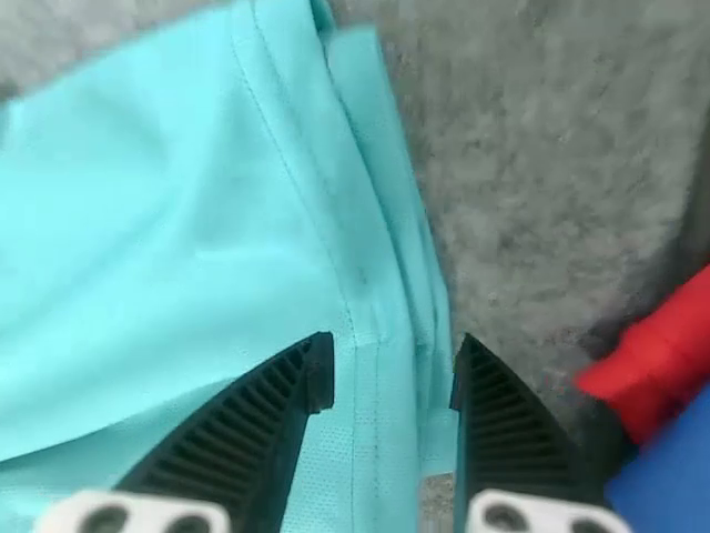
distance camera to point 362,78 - 0.12 m
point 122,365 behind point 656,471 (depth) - 0.03 m
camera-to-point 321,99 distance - 0.12 m
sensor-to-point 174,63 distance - 0.12 m
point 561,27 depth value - 0.12 m
